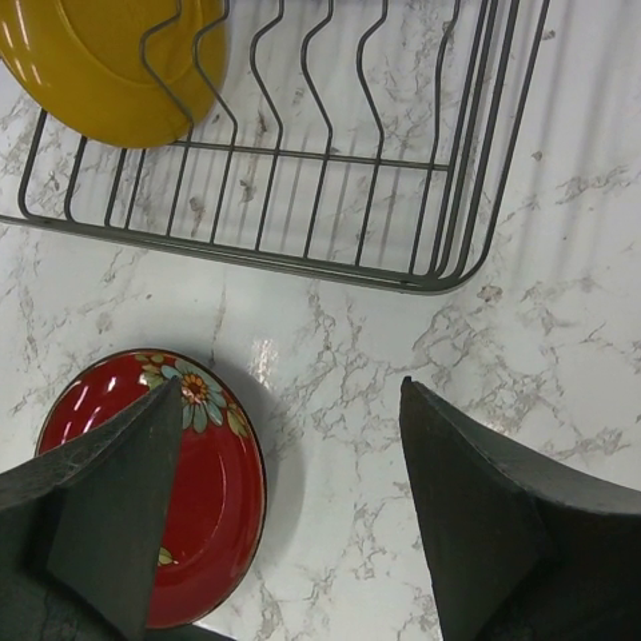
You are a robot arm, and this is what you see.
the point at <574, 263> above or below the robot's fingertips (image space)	above
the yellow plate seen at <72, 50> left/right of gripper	left
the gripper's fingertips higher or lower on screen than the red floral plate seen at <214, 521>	higher
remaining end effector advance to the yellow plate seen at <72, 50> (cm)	19.4
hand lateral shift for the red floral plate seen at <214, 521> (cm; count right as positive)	-4.5
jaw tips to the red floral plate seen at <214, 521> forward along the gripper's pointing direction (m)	0.026
